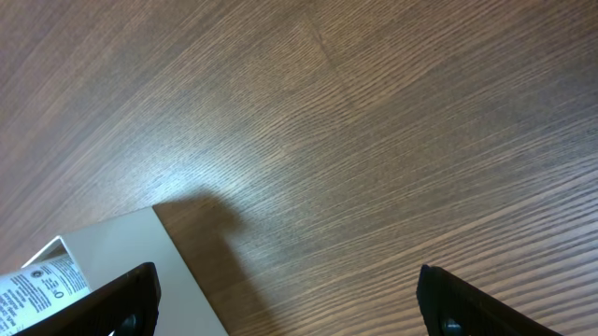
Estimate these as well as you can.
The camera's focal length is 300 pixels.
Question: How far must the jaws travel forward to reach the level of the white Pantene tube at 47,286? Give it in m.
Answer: 0.109m

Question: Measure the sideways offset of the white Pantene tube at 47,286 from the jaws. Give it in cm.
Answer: 20.3cm to the left

